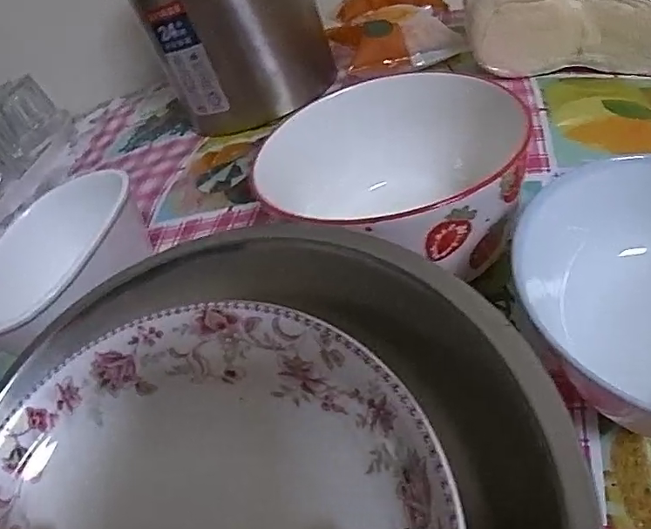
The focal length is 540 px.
Point (142, 143) appears at a camera distance of 0.462 m.
Point (248, 96) sits 0.385 m from the camera.
Between point (578, 348) and point (472, 427), the lens is nearest to point (472, 427).
Point (584, 295) has a depth from the camera of 0.170 m.
The estimated depth of point (203, 439) from the camera is 0.167 m.
The estimated depth of point (31, 362) from the camera is 0.189 m.
The Euclidean distance from point (203, 439) to point (142, 143) measures 0.364 m.
The direct distance between point (248, 96) and point (31, 362) works out to 0.258 m.
